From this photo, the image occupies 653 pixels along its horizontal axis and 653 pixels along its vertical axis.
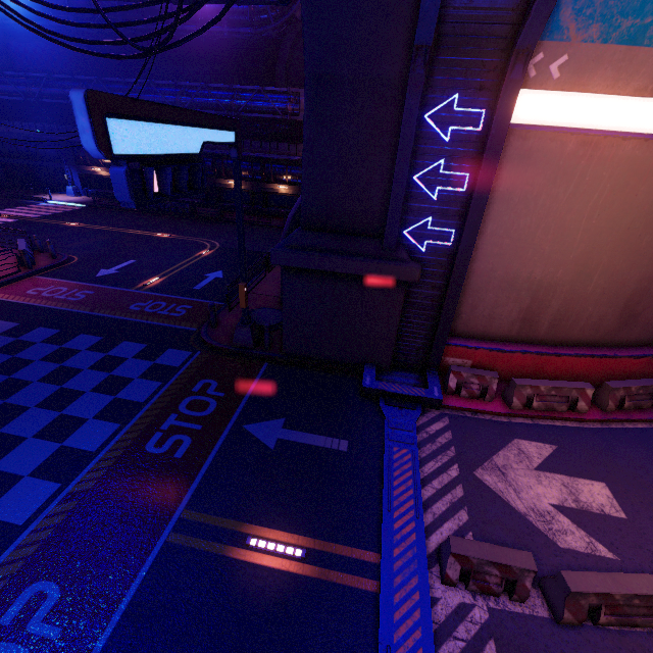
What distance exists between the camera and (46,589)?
562cm

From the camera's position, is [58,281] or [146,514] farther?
[58,281]

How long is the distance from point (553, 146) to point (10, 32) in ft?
171

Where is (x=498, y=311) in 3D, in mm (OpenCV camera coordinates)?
(5735, -493, 10891)

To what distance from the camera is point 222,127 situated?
325 inches

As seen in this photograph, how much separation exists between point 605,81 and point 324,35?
656 cm

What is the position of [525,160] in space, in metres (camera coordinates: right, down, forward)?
(5.36, -4.46, 8.77)

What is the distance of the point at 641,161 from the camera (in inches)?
340

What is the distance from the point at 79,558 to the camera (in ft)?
19.9

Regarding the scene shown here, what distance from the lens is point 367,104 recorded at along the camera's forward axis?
8.28 metres

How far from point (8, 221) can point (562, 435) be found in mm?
37396

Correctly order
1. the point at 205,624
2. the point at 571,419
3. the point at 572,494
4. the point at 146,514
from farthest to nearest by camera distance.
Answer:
the point at 571,419 > the point at 572,494 > the point at 146,514 > the point at 205,624

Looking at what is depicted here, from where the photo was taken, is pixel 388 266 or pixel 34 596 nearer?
pixel 34 596

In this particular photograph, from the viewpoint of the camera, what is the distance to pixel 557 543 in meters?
6.90

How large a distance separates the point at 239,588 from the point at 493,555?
15.0 feet

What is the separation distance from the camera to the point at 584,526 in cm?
725

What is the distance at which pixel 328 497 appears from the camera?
24.4ft

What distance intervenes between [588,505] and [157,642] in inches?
364

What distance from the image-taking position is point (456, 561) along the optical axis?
5930mm

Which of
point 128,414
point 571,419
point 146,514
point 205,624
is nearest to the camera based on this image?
point 205,624

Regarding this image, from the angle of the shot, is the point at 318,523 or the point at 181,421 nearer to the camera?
the point at 318,523

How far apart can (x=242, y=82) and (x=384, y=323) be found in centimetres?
4966

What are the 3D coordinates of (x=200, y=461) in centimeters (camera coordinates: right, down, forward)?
(-309, 332, 802)
